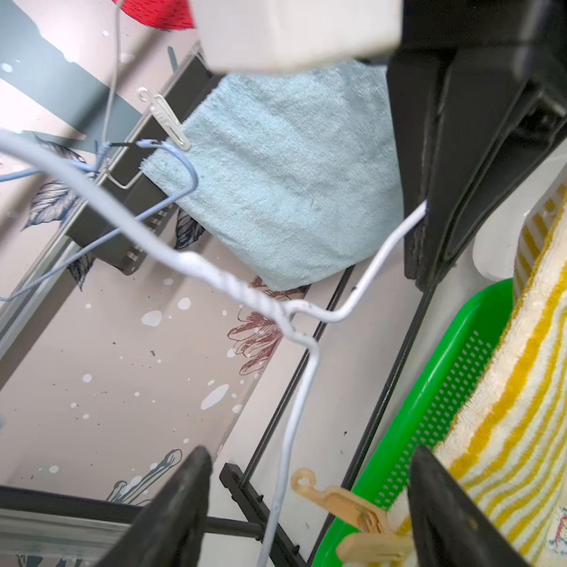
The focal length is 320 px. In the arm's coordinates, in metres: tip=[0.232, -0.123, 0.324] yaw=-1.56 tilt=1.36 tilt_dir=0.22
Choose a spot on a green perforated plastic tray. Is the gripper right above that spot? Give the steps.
Green perforated plastic tray: at (446, 379)
Where the gripper would land: (541, 550)
Gap right in the picture ≈ -0.027 m
Gap up in the picture ≈ 0.129 m
Picture right, in the arm's axes = (cos(yaw), sin(yaw)) = (cos(-1.56), sin(-1.56)) = (0.011, -1.000)
Picture up, in the arm's axes = (-sin(yaw), cos(yaw)) = (1.000, 0.011)
Move = gap right × picture right + gap up × picture up = -0.027 × (0.011, -1.000) + 0.129 × (1.000, 0.011) = (0.129, 0.028) m
New position = tip + move = (0.232, -0.123) + (0.129, 0.028) = (0.361, -0.095) m
Distance to move = √(0.129² + 0.028²) = 0.132 m
Lined up (within 0.02 m)? 0.132 ≥ 0.02, so no
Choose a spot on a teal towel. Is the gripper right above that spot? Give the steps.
Teal towel: at (291, 154)
Where the gripper would land: (541, 550)
Gap right in the picture ≈ -0.066 m
Gap up in the picture ≈ 0.366 m
Picture right, in the arm's axes = (cos(yaw), sin(yaw)) = (cos(-1.56), sin(-1.56)) = (0.011, -1.000)
Picture up, in the arm's axes = (-sin(yaw), cos(yaw)) = (1.000, 0.011)
Move = gap right × picture right + gap up × picture up = -0.066 × (0.011, -1.000) + 0.366 × (1.000, 0.011) = (0.365, 0.070) m
New position = tip + move = (0.232, -0.123) + (0.365, 0.070) = (0.597, -0.053) m
Distance to move = √(0.365² + 0.070²) = 0.372 m
Lined up (within 0.02 m)? 0.372 ≥ 0.02, so no
